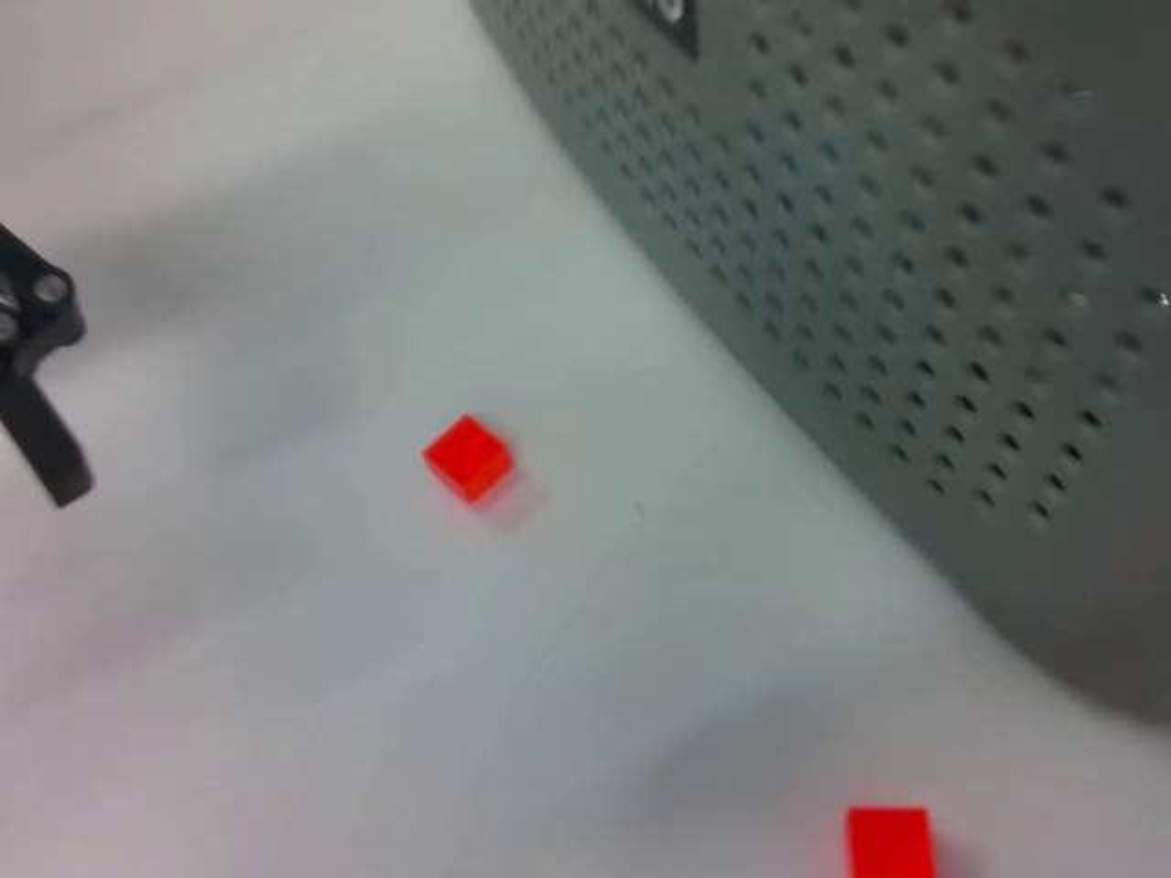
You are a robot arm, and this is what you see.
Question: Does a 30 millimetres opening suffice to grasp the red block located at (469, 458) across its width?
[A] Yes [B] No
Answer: [A] Yes

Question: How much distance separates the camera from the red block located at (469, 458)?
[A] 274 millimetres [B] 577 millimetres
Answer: [A] 274 millimetres

